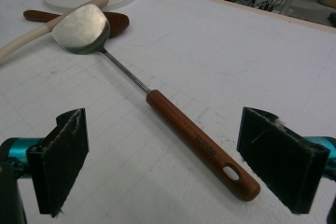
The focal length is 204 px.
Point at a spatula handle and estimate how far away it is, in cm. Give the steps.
Position in the image: (201, 140)
Edge pixels: (150, 92), (255, 197)
Span in pixels = √((255 − 150)² + (197 − 92)²) = 148 px
Real span ≈ 12.4 cm
Depth = focal length × real span / span in pixels = 204 × 12.4 / 148 = 17.1 cm
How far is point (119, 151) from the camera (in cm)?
18.5
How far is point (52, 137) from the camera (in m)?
0.072
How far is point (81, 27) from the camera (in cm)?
30.5
